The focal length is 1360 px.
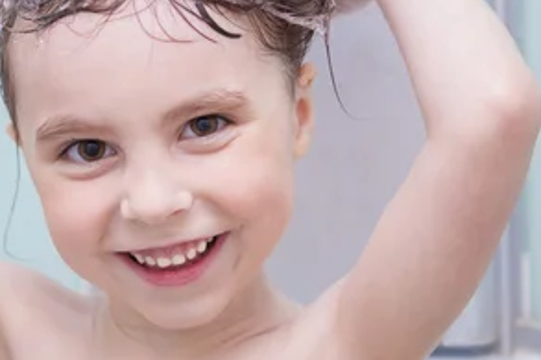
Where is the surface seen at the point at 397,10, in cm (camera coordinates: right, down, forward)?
(7, -10, 78)

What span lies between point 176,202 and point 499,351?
503mm

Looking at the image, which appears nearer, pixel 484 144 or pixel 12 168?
pixel 484 144

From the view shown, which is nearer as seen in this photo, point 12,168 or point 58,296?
point 58,296

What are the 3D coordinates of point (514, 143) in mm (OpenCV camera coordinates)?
(126, -19, 716)

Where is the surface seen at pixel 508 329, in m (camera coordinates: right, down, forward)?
(0.19, 0.12, 1.13)

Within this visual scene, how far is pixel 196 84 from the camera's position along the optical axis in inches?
28.0

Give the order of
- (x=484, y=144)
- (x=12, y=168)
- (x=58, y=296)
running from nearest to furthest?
(x=484, y=144)
(x=58, y=296)
(x=12, y=168)

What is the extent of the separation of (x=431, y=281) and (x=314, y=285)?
13.1 inches

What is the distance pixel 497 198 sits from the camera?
0.72m

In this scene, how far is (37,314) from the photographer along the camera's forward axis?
0.85 meters

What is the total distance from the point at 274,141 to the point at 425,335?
138 millimetres

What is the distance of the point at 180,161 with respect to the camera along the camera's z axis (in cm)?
71

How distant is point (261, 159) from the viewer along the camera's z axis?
0.73m

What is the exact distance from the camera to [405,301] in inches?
29.6

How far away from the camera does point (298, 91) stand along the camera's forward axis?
792 millimetres

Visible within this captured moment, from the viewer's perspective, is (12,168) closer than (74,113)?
No

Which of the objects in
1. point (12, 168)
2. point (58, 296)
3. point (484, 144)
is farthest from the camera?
point (12, 168)

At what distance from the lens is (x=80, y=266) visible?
2.47 feet

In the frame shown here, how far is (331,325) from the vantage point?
2.62 ft

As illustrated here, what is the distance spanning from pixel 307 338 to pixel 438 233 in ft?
0.39

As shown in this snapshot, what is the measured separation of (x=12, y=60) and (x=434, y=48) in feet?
0.77

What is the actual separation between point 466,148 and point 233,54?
5.2 inches
